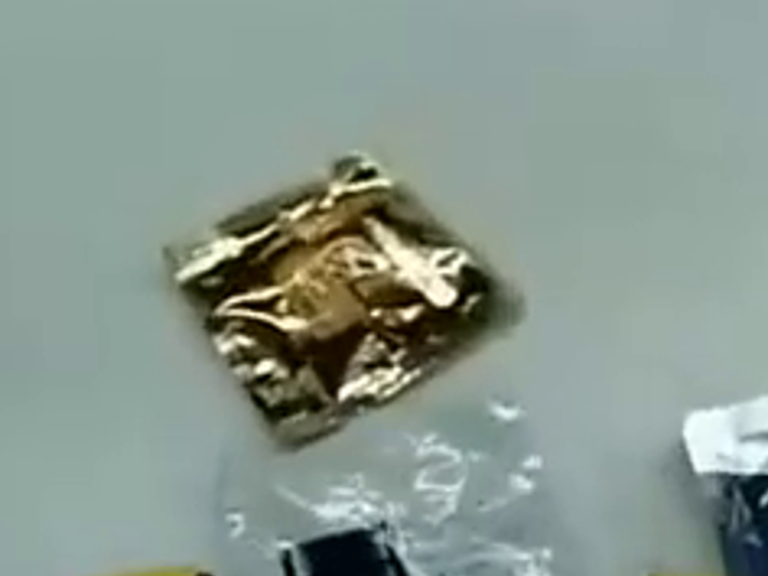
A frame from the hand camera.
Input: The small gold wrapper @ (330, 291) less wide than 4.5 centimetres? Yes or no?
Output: no
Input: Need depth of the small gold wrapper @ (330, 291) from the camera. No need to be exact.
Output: 6 inches
